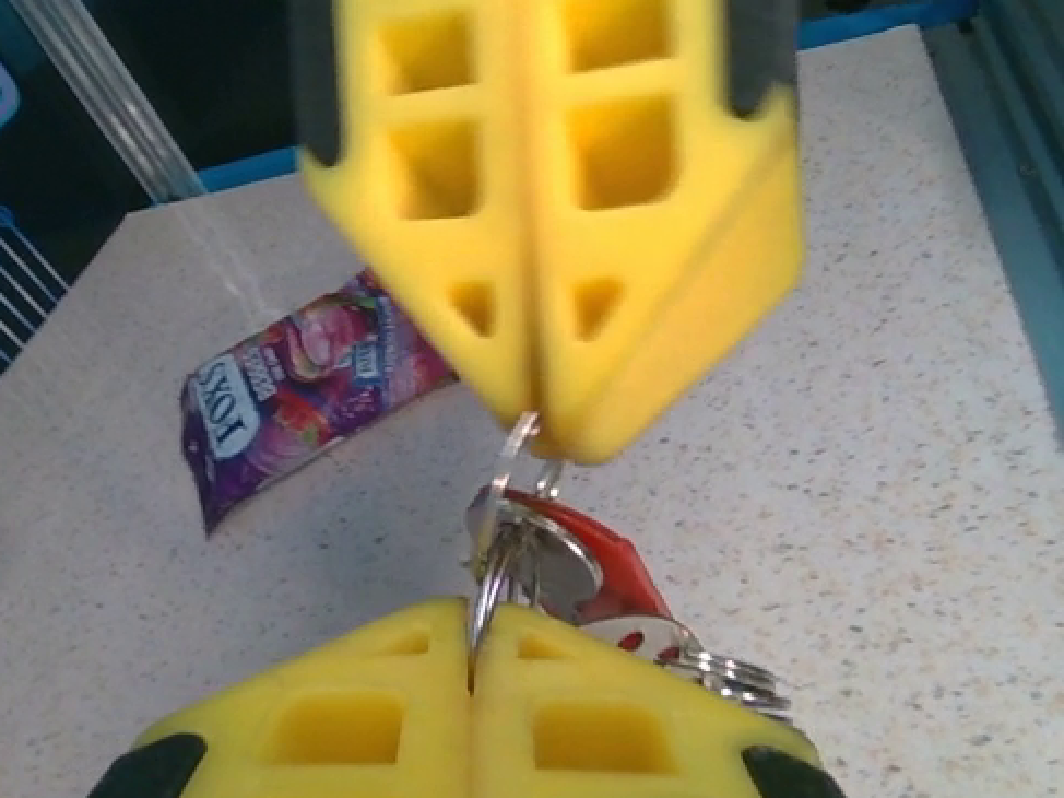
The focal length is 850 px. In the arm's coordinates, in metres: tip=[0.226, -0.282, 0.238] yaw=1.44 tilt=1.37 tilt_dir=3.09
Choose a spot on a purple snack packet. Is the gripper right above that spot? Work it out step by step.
Purple snack packet: at (313, 390)
Going straight down, the gripper lands: below the image
Offset right in the image ≈ -0.172 m
Offset up in the image ≈ 0.297 m
Image right, in the arm's axes = (cos(yaw), sin(yaw)) = (cos(1.44), sin(1.44)) = (0.130, 0.991)
Image up, in the arm's axes = (-sin(yaw), cos(yaw)) = (-0.991, 0.130)
Move = offset right · image right + offset up · image up = -0.172 · (0.130, 0.991) + 0.297 · (-0.991, 0.130) = (-0.317, -0.132) m
Target = tip + move = (0.226, -0.282) + (-0.317, -0.132) = (-0.091, -0.414) m
Distance to move = √((-0.317)² + (-0.132)²) = 0.343 m
Lined up (within 0.02 m)? 0.343 ≥ 0.02, so no
